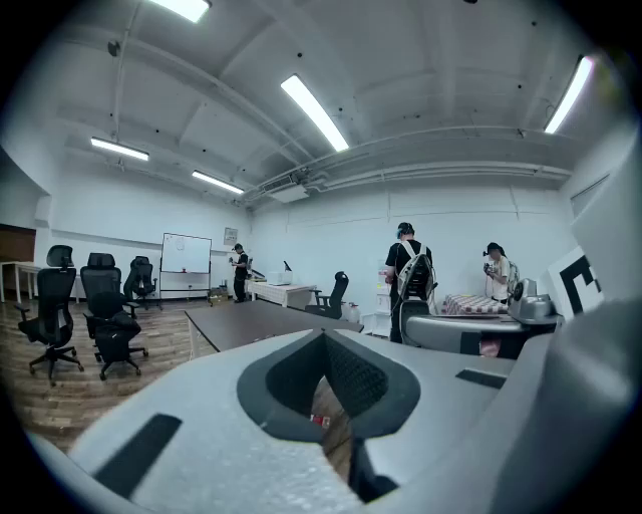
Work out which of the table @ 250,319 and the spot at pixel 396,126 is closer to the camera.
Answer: The table @ 250,319
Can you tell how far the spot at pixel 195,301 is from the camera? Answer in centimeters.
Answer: 326.4 centimeters
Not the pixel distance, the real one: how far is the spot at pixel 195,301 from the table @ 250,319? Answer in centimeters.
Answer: 367.3 centimeters
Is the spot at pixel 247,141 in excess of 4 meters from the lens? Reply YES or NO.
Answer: NO
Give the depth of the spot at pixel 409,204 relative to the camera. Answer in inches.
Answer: 96.9 inches
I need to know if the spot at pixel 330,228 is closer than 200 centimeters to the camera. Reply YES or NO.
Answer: NO
